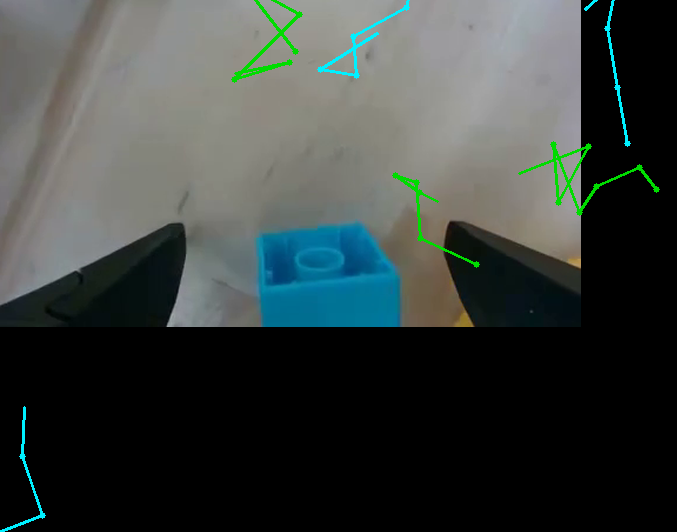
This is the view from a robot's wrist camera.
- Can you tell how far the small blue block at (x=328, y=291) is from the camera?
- About 8.3 cm.
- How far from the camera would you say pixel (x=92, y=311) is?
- About 6.3 cm.
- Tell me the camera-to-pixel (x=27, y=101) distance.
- About 9.9 cm.
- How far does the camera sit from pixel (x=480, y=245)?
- About 9.1 cm.
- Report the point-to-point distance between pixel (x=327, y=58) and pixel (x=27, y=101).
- About 8.1 cm.
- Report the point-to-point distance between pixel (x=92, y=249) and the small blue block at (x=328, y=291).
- About 7.1 cm.
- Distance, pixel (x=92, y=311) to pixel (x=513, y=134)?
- About 11.7 cm.
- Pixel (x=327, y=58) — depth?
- About 10.4 cm.
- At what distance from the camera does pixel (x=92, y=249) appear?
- About 10.9 cm.
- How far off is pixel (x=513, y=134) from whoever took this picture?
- About 11.4 cm.
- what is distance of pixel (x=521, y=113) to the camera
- About 11.3 cm.
